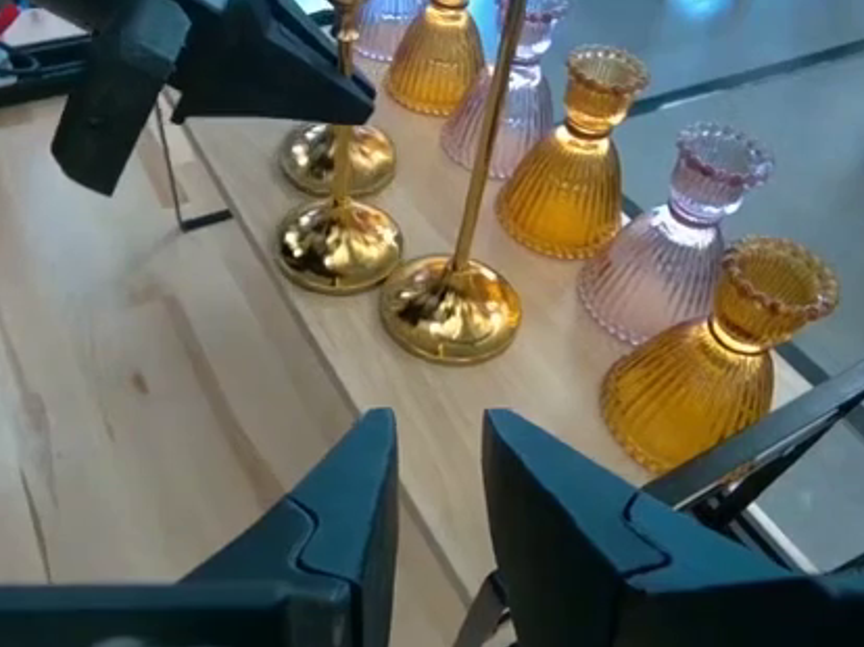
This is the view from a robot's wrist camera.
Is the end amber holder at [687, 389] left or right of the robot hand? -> Right.
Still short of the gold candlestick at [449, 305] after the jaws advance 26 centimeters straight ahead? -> No.
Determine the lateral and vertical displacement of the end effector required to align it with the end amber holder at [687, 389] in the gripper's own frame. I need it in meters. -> Right: 0.106 meters, down: 0.059 meters.
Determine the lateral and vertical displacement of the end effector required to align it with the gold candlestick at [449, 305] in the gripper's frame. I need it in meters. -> Right: 0.016 meters, down: 0.043 meters.
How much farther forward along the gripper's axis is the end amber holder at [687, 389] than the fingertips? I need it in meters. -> About 0.144 meters.
